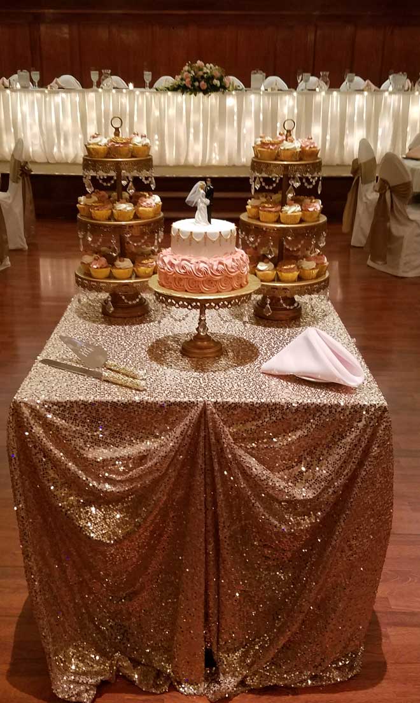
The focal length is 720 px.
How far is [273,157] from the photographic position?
2.37 metres

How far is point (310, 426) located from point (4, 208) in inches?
196

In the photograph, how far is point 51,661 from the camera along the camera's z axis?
1.95 metres

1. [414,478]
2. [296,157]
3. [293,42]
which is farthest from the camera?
[293,42]

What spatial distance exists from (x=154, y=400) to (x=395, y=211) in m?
4.45

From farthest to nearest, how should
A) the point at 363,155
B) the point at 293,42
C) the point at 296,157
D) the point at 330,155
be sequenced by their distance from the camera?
the point at 293,42
the point at 330,155
the point at 363,155
the point at 296,157

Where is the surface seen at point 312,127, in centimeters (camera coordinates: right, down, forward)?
(106, -232, 751)

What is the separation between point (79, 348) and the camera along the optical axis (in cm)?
204

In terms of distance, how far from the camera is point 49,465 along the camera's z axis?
1833mm

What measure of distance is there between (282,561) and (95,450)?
22.8 inches

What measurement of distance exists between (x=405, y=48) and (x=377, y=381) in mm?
7638

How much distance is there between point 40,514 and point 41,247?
495cm

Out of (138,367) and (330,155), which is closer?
(138,367)

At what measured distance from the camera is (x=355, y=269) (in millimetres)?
5953

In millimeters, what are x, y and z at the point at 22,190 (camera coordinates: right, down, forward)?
(-1662, -1431, 6430)

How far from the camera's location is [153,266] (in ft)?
7.97

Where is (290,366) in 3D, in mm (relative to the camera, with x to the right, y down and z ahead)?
(215, 40, 1932)

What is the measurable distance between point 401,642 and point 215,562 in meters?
0.68

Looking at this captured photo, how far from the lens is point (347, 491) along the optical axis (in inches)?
73.4

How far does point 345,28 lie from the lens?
9828mm

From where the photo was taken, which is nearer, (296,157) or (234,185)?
(296,157)

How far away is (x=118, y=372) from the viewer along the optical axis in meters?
1.95
